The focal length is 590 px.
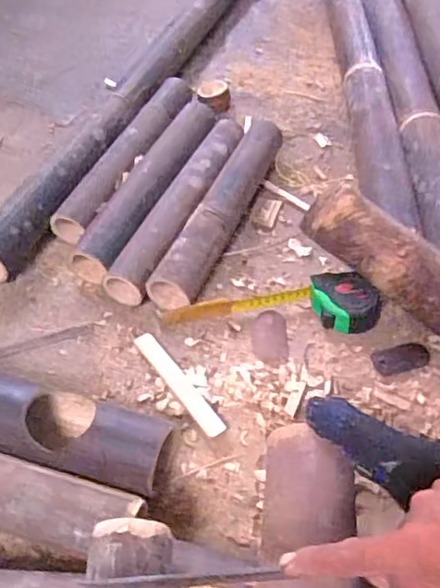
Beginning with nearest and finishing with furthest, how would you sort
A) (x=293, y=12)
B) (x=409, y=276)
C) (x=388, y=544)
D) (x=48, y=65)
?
(x=388, y=544) < (x=409, y=276) < (x=48, y=65) < (x=293, y=12)

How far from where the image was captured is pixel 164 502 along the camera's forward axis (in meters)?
0.584

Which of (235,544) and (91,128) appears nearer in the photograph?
(235,544)

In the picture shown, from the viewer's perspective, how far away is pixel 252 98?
107.5cm

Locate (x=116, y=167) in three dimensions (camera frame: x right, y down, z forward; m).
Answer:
(-0.149, -0.180, 0.855)

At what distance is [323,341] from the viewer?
0.717m

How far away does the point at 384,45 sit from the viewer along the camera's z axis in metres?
1.068

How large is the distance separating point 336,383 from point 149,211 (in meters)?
0.351

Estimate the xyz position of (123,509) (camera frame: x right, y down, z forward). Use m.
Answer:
(-0.086, 0.193, 0.518)

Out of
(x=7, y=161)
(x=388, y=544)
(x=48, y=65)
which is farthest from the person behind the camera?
(x=48, y=65)

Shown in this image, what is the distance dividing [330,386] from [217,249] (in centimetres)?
22.8

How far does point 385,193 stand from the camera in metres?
0.801

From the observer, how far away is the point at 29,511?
51.9 cm

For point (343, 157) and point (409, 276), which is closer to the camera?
point (409, 276)

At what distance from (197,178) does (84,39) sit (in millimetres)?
528

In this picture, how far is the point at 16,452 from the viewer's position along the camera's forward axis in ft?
1.839

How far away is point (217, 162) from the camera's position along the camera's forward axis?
874 mm

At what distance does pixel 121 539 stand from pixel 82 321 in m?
0.351

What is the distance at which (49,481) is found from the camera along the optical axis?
0.533 metres

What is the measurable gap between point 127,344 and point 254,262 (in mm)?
216

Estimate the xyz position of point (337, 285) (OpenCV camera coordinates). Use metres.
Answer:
(0.145, -0.010, 0.724)

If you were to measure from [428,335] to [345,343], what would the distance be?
0.331 feet

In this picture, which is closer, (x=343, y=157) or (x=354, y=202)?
(x=354, y=202)
